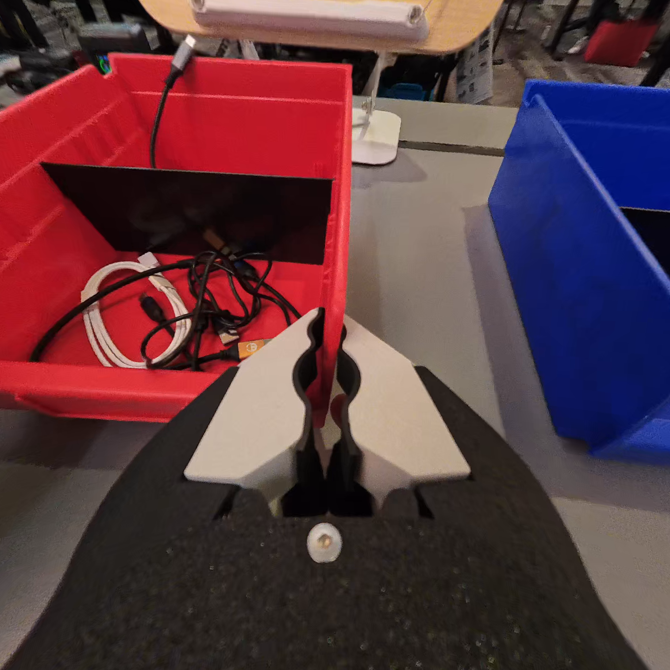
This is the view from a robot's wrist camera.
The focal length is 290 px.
[request] The blue bin at pixel (571, 293) is how far from the camera in cm? Tell me briefly.
[reply] Around 18.0 cm.
[request] 7 cm: is the surface at (65, 552) farther than that from the camera? (Y/N)
[reply] Y
[request] Tell me the distance between the blue bin at pixel (571, 293) and the surface at (595, 522). In cm, please. Tell me briefly.
[reply] Roughly 12.8 cm in a straight line.
[request] distance camera the surface at (595, 522)
In cm, please. Tell me briefly.
[reply] Depth: 16.0 cm.
[request] Tell me how far into the scene the surface at (339, 35) sits, measured from the camera. In cm, please. Tell me briefly.
[reply] 27.6 cm or so.
[request] I want to know how far the surface at (378, 476) is from the surface at (339, 35). In cm, please. Tell me briefly.
[reply] I'd say 37.3 cm.
